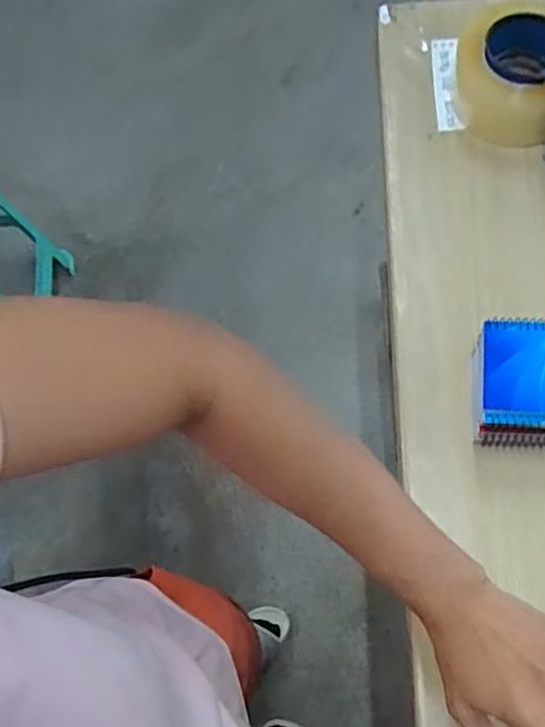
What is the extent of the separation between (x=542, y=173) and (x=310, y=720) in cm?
118.2

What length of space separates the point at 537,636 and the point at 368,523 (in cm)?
12.8

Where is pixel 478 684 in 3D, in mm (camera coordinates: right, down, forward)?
(125, 194, 367)

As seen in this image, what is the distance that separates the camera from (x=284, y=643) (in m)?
1.421

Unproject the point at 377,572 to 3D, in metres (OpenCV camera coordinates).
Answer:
(0.065, 0.128, 0.386)

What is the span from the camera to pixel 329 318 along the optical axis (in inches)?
67.52

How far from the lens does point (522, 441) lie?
56.3 centimetres

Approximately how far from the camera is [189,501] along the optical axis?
5.134 feet

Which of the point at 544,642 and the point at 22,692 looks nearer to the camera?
the point at 22,692

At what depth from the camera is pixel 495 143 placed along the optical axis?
0.723 m

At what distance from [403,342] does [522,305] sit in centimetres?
12.0

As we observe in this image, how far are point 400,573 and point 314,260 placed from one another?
1569 millimetres

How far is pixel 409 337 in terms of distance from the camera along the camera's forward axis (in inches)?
24.71

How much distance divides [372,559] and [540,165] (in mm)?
496

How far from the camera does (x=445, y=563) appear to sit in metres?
0.384

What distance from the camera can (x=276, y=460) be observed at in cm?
37.0

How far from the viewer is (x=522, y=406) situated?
527 mm

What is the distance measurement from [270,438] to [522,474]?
0.297 meters

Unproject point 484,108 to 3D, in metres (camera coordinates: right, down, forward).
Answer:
(0.220, -0.251, 0.724)
